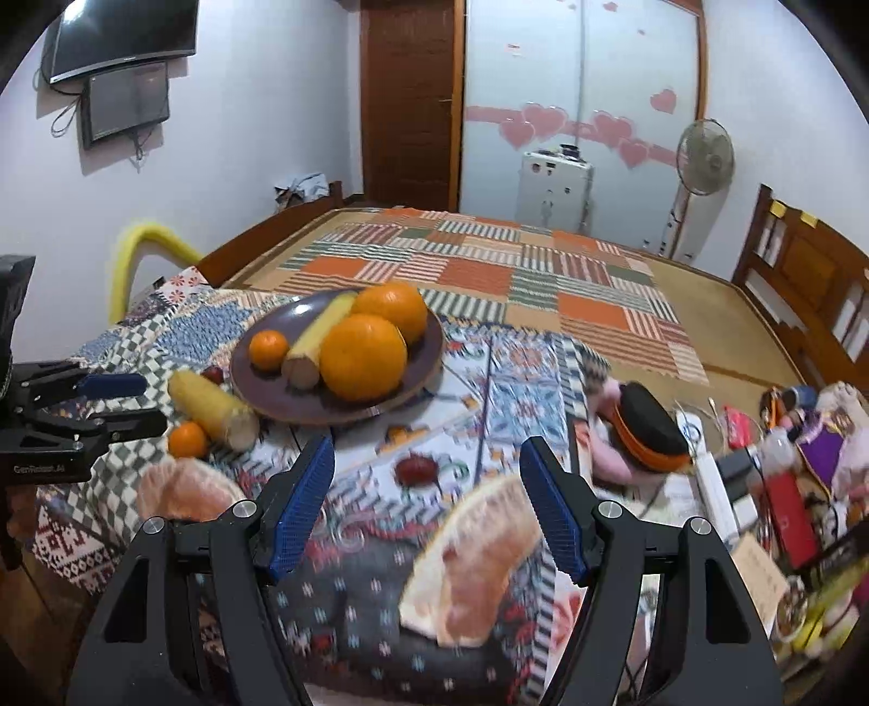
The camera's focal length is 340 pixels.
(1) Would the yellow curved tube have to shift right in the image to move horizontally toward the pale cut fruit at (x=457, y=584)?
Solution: yes
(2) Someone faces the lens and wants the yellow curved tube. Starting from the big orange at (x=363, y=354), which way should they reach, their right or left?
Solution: right
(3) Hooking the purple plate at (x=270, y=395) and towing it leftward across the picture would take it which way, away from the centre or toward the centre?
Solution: away from the centre
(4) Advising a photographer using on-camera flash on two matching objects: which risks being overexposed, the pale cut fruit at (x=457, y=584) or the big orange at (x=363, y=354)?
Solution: the pale cut fruit
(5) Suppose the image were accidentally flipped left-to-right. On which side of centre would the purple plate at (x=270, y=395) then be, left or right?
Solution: right
